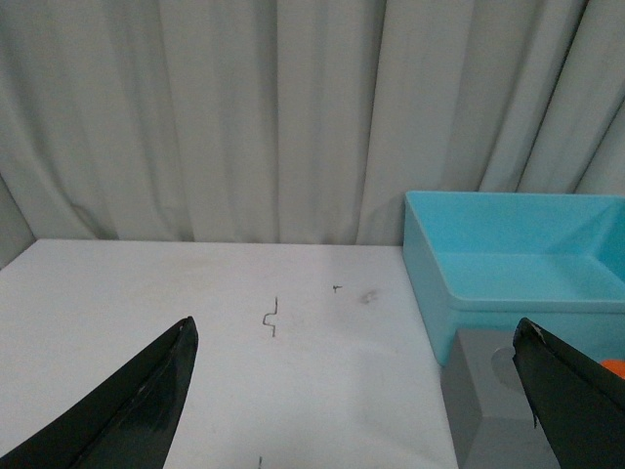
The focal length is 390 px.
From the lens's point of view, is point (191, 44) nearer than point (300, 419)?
No

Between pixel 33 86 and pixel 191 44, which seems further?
pixel 33 86

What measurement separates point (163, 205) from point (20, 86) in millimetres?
222

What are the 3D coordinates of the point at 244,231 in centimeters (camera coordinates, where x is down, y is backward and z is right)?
(-1.4, -60.3, -10.4)

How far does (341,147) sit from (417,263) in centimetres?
18.0

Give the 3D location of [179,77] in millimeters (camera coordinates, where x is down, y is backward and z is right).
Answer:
(-191, -457, -157)

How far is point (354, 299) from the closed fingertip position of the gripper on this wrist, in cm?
40.8

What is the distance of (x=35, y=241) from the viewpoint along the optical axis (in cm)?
61.6

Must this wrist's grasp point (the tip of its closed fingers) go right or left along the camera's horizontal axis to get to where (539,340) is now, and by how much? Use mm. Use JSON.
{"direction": "right", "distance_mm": 44}

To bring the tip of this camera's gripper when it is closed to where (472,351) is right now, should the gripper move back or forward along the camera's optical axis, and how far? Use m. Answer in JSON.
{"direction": "forward", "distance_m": 0.222}

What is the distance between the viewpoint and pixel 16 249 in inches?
22.93

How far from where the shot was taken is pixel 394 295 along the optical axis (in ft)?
1.673

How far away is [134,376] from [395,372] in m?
0.368

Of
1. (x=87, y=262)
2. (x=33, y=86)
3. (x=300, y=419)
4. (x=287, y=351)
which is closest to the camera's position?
(x=300, y=419)

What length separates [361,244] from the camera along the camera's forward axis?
0.613 metres

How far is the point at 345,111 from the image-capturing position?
0.487m

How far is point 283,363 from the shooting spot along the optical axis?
41.4 cm

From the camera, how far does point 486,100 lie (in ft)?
1.600

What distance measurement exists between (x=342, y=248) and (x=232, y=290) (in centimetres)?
18.3

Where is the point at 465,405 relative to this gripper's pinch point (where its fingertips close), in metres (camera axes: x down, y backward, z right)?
(0.112, -0.212, 0.115)

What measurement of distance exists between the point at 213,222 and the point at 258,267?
0.102 meters

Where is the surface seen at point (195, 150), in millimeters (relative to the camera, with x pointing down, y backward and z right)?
(-117, -512, -153)

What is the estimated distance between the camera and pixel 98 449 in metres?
0.062

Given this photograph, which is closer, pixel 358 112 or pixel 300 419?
pixel 300 419

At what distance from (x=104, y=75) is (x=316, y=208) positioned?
0.315 m

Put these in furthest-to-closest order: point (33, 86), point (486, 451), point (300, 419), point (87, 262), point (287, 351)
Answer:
point (87, 262) > point (33, 86) > point (287, 351) > point (300, 419) > point (486, 451)

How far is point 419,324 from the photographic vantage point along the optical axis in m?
0.465
